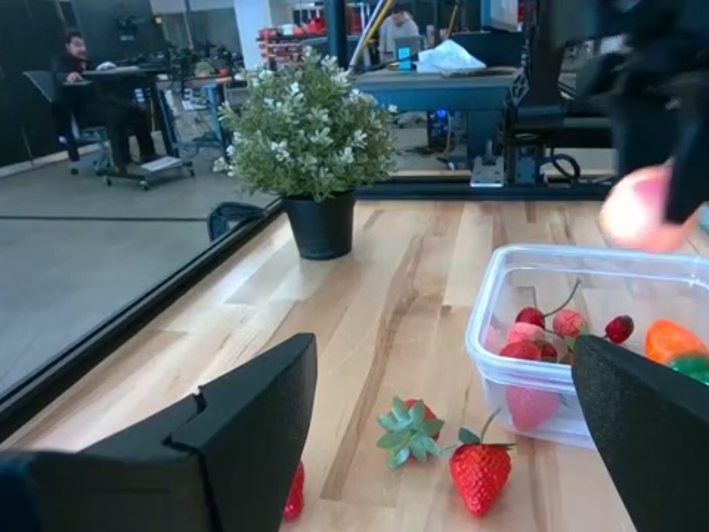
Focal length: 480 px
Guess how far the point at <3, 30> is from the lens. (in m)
3.80 m
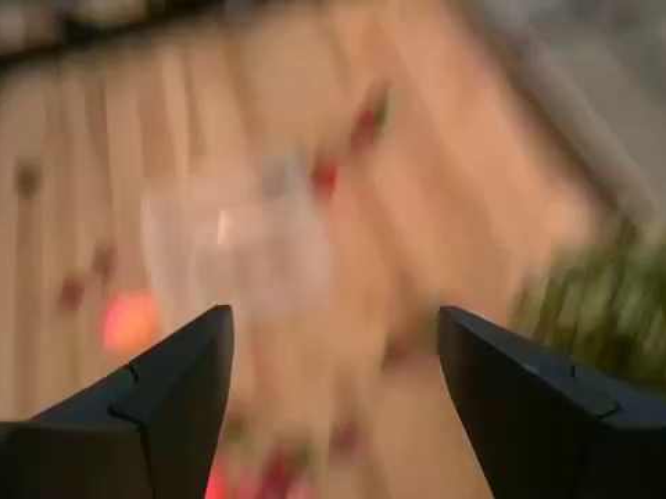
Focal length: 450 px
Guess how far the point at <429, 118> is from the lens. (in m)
0.56 m
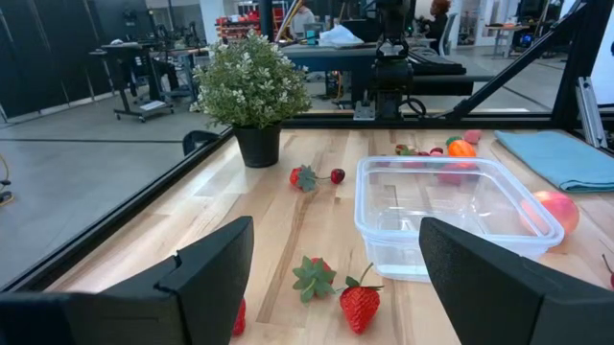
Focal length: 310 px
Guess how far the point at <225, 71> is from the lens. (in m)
0.46 m
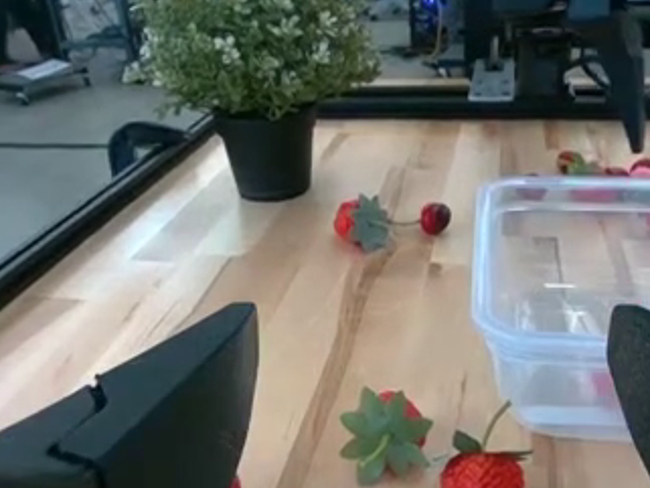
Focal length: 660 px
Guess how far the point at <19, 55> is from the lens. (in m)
3.77 m
